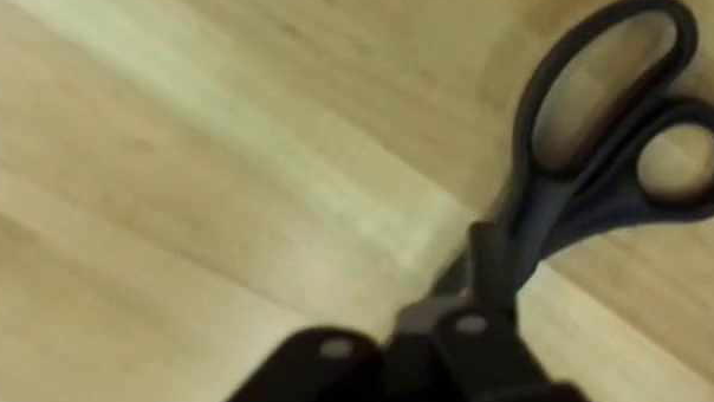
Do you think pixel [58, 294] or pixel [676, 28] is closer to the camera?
pixel [676, 28]
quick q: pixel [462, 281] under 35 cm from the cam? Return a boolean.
true
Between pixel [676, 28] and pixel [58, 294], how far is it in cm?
around 19.2 cm
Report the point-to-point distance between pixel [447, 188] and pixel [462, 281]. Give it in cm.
around 2.8 cm
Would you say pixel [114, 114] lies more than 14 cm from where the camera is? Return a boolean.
true
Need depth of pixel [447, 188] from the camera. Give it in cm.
around 25.3 cm
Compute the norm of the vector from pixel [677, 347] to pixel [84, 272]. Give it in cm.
around 18.1 cm
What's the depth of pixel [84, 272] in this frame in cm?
around 26.5 cm
